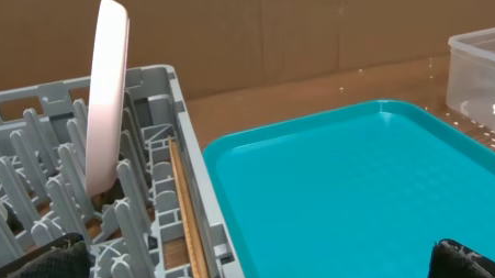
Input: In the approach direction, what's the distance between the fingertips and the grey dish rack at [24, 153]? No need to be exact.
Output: About 0.24 meters along the axis.
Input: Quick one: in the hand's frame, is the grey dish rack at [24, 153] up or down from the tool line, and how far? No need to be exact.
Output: It's 0.11 meters down.
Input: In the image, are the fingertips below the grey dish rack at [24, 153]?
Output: Yes.
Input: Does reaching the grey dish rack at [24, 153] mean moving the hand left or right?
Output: Pretty sure it's left.
